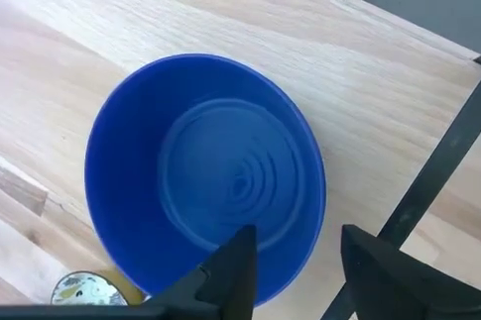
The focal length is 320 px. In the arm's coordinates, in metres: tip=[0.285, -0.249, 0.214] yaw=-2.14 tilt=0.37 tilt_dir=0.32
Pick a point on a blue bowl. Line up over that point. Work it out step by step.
Blue bowl: pixel (203, 160)
Where the gripper would land: (323, 200)
Error right in the picture: about -0.055 m
Error up in the picture: about 0.022 m
Picture right, in the arm's axes = (cos(yaw), sin(yaw)) = (cos(-2.14), sin(-2.14)) = (-0.539, -0.842)
Picture up, in the arm's axes = (-sin(yaw), cos(yaw)) = (0.842, -0.539)
Move = error right * picture right + error up * picture up = -0.055 * (-0.539, -0.842) + 0.022 * (0.842, -0.539) = (0.048, 0.034) m
Target = tip + move = (0.285, -0.249) + (0.048, 0.034) = (0.333, -0.215) m
Distance to move = sqrt(0.048^2 + 0.034^2) = 0.059 m
Lined up before the move (within 0.02 m)? 0.059 >= 0.02, so no
